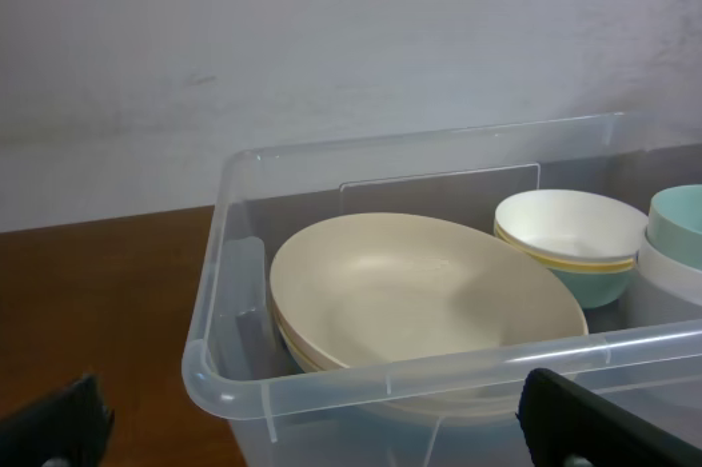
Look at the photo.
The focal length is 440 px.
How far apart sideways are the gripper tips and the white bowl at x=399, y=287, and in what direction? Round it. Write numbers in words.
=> right by seven centimetres
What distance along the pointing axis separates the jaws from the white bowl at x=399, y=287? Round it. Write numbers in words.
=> twenty-four centimetres
